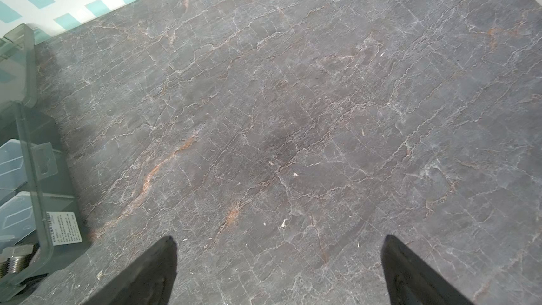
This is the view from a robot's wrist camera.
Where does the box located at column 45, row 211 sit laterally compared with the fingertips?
left 228 mm
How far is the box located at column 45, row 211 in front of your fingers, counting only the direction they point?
roughly 94 mm
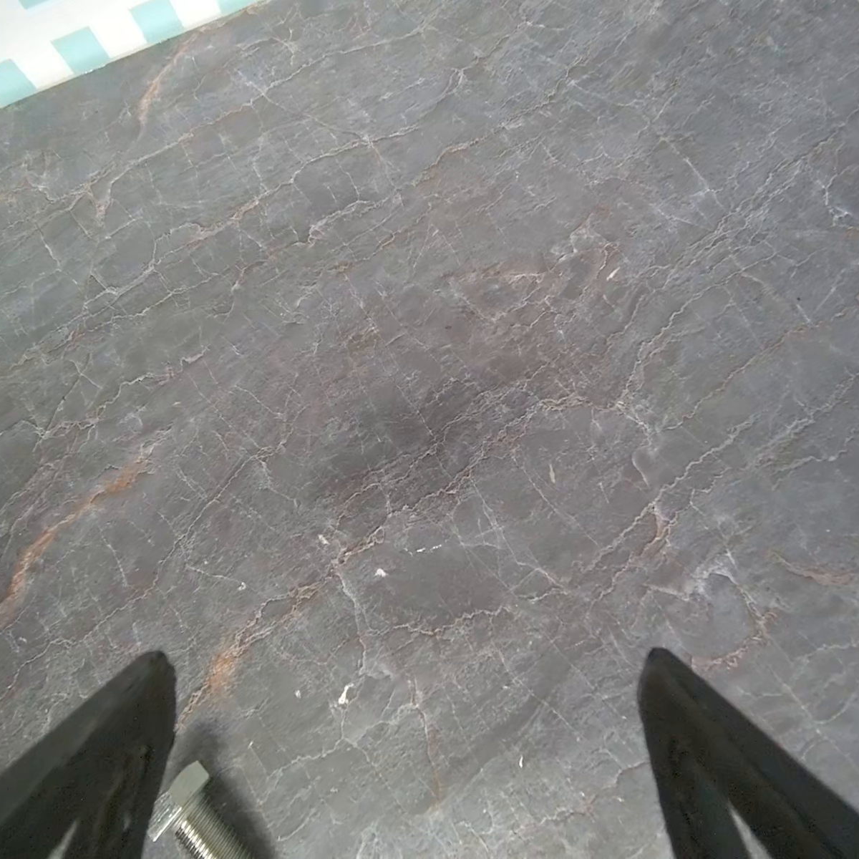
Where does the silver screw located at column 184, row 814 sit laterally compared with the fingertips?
left 81 mm
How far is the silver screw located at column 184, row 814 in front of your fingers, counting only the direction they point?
roughly 35 mm
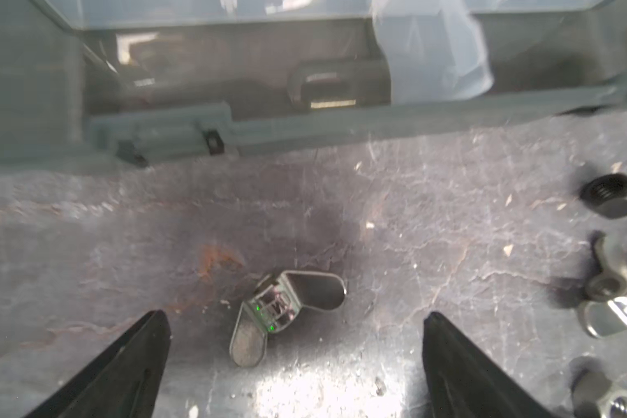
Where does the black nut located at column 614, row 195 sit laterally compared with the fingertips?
right 164 mm
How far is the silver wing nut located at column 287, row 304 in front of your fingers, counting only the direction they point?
roughly 25 mm
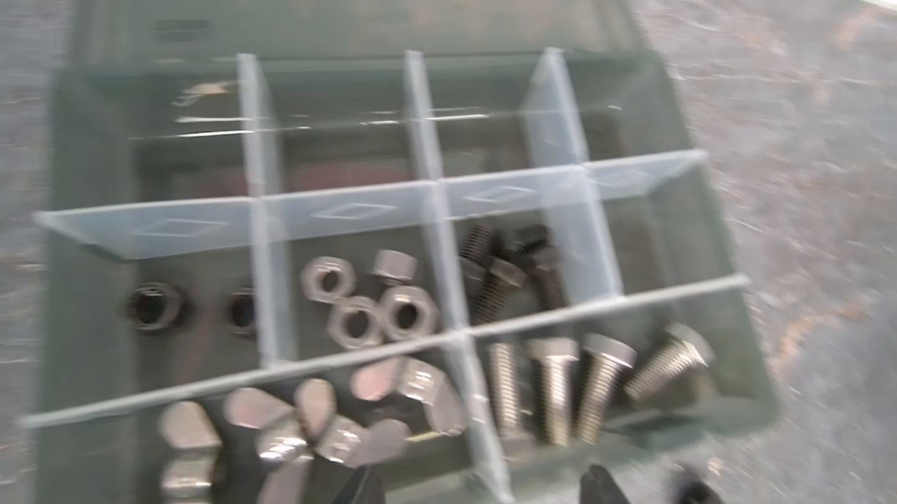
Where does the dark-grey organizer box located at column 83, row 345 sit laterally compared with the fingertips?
left 151 mm
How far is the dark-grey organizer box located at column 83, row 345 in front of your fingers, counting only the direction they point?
roughly 71 mm
